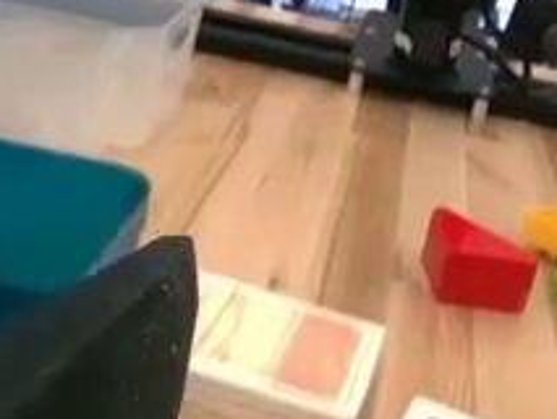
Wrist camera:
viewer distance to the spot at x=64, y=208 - 38 centimeters.
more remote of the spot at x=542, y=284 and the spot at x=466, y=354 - The spot at x=542, y=284.
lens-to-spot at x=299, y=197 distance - 52 centimeters.
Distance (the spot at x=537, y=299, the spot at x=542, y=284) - 2 centimeters.
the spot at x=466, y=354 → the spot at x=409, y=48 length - 37 centimeters.
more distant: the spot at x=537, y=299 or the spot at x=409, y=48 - The spot at x=409, y=48.
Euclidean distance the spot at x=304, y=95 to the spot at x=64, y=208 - 33 centimeters.
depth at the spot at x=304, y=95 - 68 centimeters.
